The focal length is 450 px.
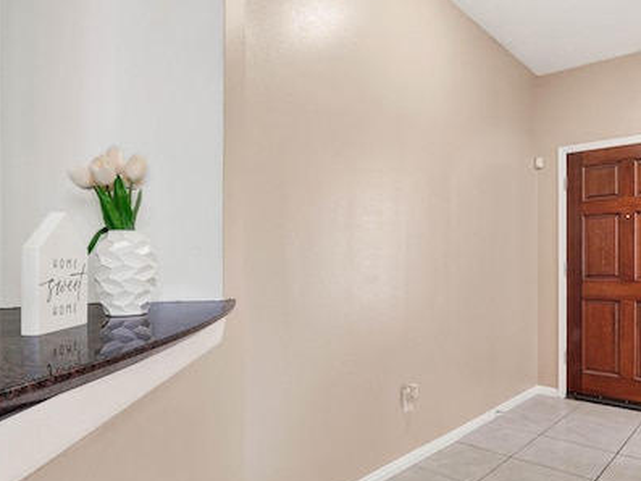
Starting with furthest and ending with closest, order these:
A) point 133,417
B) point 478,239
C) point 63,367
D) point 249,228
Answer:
point 478,239, point 249,228, point 133,417, point 63,367

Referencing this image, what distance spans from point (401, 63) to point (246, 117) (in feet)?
4.15

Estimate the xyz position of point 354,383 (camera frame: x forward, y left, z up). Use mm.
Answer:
(2176, -167, -704)

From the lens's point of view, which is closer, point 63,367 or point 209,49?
point 63,367

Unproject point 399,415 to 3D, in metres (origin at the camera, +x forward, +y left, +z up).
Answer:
(2.44, -0.44, -0.97)

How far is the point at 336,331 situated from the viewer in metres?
2.10

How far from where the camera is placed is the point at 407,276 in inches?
100

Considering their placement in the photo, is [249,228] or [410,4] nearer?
[249,228]

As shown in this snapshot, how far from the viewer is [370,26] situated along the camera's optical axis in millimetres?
2358

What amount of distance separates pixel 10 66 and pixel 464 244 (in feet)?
8.49

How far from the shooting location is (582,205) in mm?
3768

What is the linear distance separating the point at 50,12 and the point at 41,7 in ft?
0.07

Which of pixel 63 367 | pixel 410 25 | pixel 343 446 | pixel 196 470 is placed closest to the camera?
pixel 63 367

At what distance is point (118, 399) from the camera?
0.73 meters

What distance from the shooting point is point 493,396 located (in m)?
3.29

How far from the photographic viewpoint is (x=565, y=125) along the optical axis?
12.8ft

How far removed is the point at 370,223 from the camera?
7.57 ft

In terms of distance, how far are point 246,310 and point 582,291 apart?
10.6 ft

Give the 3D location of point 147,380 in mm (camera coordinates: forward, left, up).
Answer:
(823, 315, -258)

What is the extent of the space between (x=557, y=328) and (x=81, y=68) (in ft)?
12.9

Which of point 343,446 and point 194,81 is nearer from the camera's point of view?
point 194,81

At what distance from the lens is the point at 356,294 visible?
2.21 metres

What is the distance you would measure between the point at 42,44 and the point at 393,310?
1.87 metres
